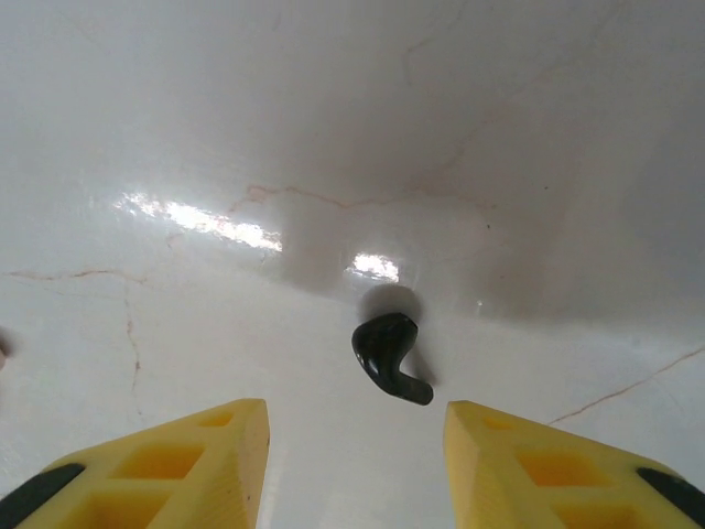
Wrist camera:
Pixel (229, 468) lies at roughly 68 mm from the camera.
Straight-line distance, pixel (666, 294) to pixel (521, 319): 32 mm.
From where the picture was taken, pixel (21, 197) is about 109 mm away.
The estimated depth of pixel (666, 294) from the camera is 98 mm.
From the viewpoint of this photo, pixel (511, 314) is 107 mm away.
